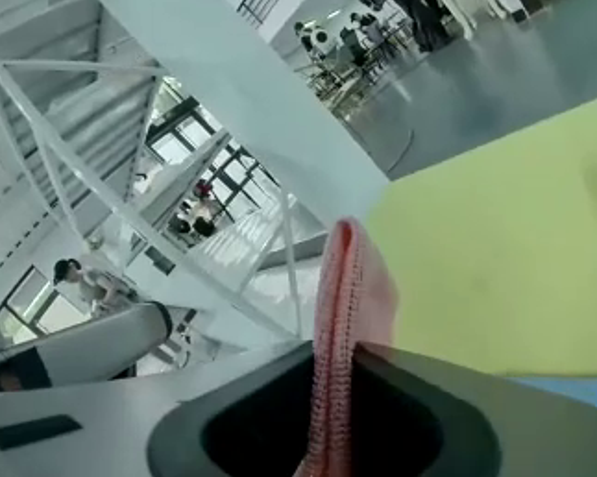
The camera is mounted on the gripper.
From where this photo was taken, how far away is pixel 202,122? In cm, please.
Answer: 585
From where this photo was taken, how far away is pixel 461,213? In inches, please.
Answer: 13
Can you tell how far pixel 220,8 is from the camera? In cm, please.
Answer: 77
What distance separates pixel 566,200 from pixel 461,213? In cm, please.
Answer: 13
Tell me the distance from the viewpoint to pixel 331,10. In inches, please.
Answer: 182
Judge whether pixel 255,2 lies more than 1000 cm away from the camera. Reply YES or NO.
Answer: NO
